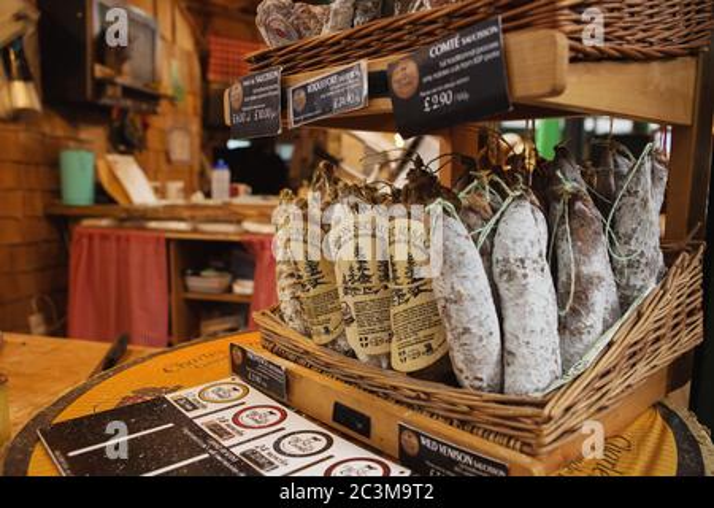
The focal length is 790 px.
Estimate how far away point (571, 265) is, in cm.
87.6
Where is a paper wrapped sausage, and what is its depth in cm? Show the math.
Position in the image: (416, 288)
Edges: (410, 172), (421, 378)
Span in the image = sqrt((421 - 410)^2 + (378 - 172)^2) = 206 px
Actual span: about 22.5 cm
Distance = focal length * actual span / span in the image = 790 * 22.5 / 206 = 86.3 cm
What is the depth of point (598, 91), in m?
0.793
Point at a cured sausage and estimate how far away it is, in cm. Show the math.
Position in the image: (525, 300)
Edges: (519, 199), (533, 392)
Span in the image = sqrt((533 - 519)^2 + (392 - 199)^2) = 194 px
Actual span: about 19.8 cm
Distance = focal length * actual span / span in the image = 790 * 19.8 / 194 = 80.6 cm
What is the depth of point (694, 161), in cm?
100.2
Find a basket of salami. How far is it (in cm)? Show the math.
Position in the image: (491, 291)
Edges: (278, 291), (700, 291)
Span in the image = 700 - 278 = 422 px
Actual span: about 46.3 cm
Distance = focal length * actual span / span in the image = 790 * 46.3 / 422 = 86.7 cm
